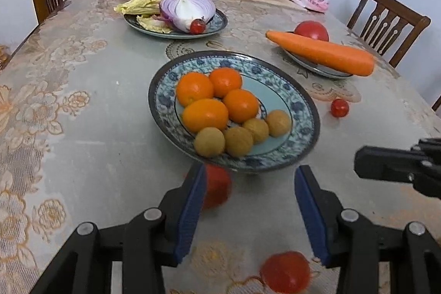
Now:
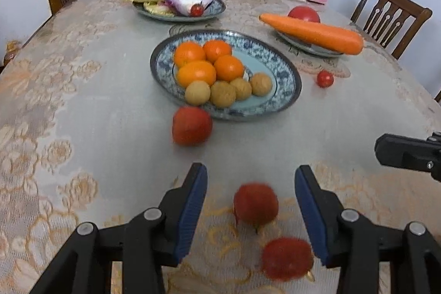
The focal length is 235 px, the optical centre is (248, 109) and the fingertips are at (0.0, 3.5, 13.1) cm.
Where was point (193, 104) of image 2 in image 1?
[205, 156]
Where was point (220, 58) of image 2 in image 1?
[231, 93]
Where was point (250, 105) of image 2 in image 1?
[267, 149]
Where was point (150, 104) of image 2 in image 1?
[150, 152]
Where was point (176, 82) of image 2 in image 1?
[182, 124]
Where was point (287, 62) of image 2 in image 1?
[301, 91]
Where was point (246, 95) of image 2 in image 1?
[263, 137]
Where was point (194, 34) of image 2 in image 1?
[195, 57]
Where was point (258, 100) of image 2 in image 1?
[275, 142]
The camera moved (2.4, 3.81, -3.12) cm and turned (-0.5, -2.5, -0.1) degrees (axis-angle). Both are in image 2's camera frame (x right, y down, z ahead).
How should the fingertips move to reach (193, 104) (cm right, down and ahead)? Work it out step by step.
In image 1: (205, 156)
Lens distortion: small
Without the rotation = (205, 156) rotated by (0.5, 2.5, 0.1) degrees = (216, 153)
Parallax in y = 153 - 104 = 49 px
Pixels from centre = 153 - 109 = 44 px
Depth = (focal length · move down - pixels from centre · move ahead) / parallax = (235 · 3.81 - 44 · (-3.12)) / 49 = (895.35 - (-137.28)) / 49 = 1032.63 / 49 = 21.1 cm
Right of the camera ≈ -5.1 cm
Down from the camera ≈ -0.5 cm
Offset = (right, down, depth) - fingertips = (-5.1, -0.5, 21.1) - (0.0, 3.5, 13.1) = (-5.1, -4.0, 8.0) cm
Is that point where the fingertips would close? no
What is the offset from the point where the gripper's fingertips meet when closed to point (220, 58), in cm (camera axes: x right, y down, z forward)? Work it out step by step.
In image 1: (231, 93)
Lens distortion: small
Without the rotation = (231, 93) rotated by (0.5, 2.5, 0.1) degrees = (241, 91)
Parallax in y = 91 - 58 = 33 px
Pixels from centre = 91 - 109 = -18 px
Depth = (focal length · move down - pixels from centre · move ahead) / parallax = (235 · 3.81 - (-18) · (-3.12)) / 33 = (895.35 - 56.16) / 33 = 839.19 / 33 = 25.4 cm
Right of the camera = (x - centre x) · depth / focal length = (220 - 248) · 25.4 / 235 = -3.0 cm
Down from the camera = (y - centre y) · depth / focal length = (58 - 109) · 25.4 / 235 = -5.5 cm
Offset = (right, down, depth) - fingertips = (-3.0, -5.5, 25.4) - (0.0, 3.5, 13.1) = (-3.0, -9.0, 12.3) cm
Is that point where the fingertips would close? no
